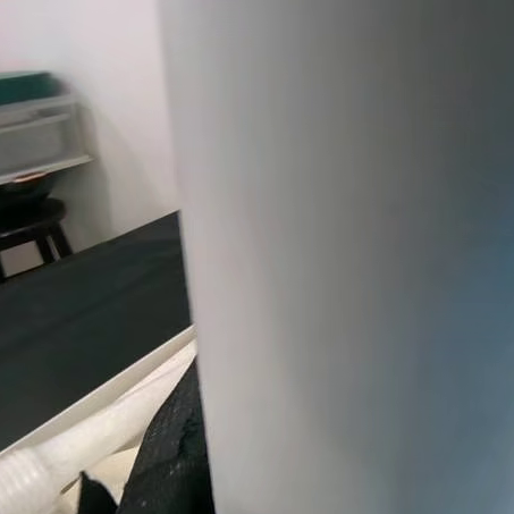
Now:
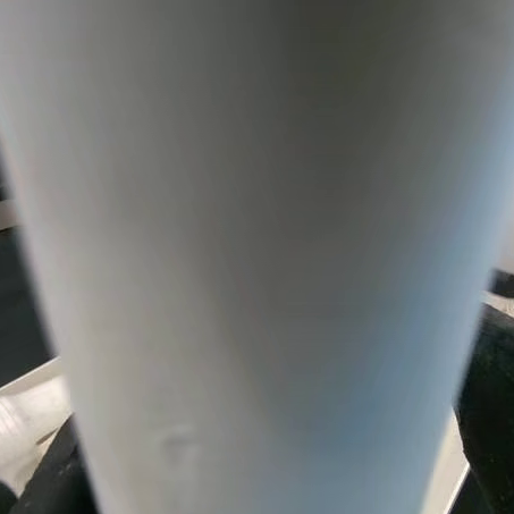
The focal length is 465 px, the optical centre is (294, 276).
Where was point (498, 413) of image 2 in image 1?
on the gripper
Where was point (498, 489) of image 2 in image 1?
on the gripper
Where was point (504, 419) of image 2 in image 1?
on the gripper
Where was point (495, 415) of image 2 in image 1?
on the gripper
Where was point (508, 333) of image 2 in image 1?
on the gripper
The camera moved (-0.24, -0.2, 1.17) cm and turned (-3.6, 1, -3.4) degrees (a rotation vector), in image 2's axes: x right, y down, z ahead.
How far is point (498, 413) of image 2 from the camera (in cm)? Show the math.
Match in image 1: it moves with the camera, so can't triangulate
Depth ~ 7.0 cm
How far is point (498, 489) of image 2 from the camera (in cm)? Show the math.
Match in image 1: it moves with the camera, so can't triangulate
Depth ~ 7.1 cm
